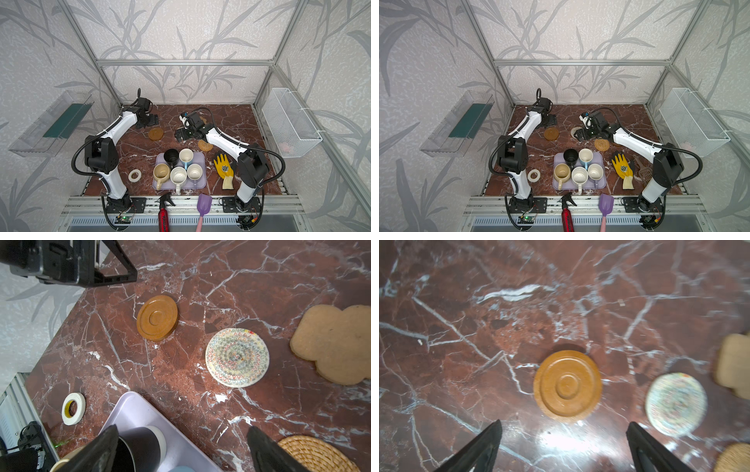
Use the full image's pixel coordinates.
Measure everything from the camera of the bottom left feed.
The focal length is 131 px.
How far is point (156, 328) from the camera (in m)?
0.306
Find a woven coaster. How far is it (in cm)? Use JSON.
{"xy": [236, 357], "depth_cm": 23.7}
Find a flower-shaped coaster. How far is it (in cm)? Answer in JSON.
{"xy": [333, 344], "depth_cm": 19.6}
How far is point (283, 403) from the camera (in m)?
0.204
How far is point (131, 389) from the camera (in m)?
0.300
